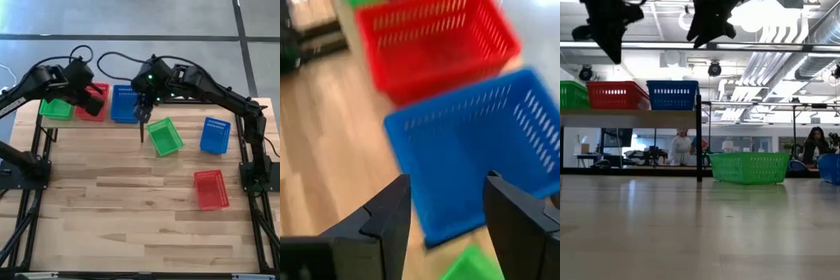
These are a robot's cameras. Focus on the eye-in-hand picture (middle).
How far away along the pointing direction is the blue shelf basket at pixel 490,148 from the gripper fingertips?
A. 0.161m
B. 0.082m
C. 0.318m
A
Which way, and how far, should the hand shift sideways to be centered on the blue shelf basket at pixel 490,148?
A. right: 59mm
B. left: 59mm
A
